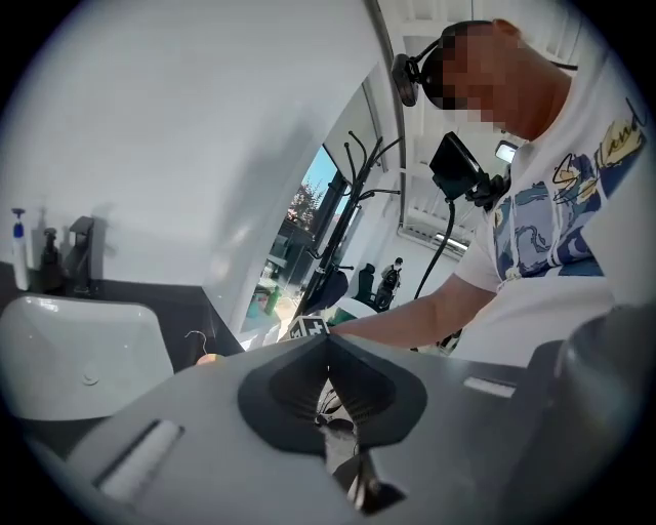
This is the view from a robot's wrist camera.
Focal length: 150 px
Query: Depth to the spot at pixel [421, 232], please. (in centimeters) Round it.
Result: 402 centimeters
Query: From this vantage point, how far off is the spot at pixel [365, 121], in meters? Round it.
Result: 1.18 meters
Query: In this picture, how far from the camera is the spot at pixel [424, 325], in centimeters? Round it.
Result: 29 centimeters
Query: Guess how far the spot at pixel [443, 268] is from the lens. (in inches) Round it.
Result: 143 inches
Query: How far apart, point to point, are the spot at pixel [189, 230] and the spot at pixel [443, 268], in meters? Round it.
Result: 4.82 meters
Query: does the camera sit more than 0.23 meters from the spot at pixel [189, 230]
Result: Yes
